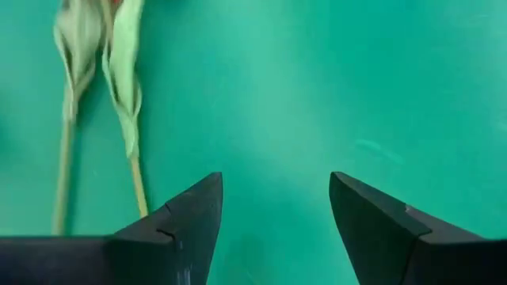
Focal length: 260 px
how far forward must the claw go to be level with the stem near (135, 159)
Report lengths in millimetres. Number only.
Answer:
55
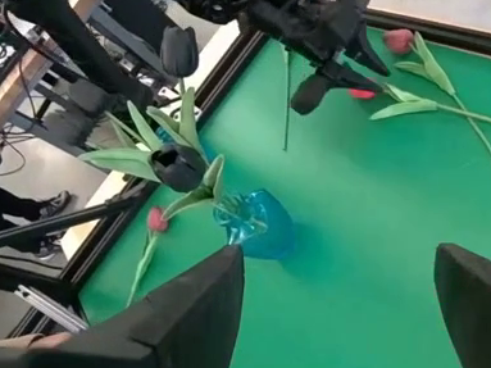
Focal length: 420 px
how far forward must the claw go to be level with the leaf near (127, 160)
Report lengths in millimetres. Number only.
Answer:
344
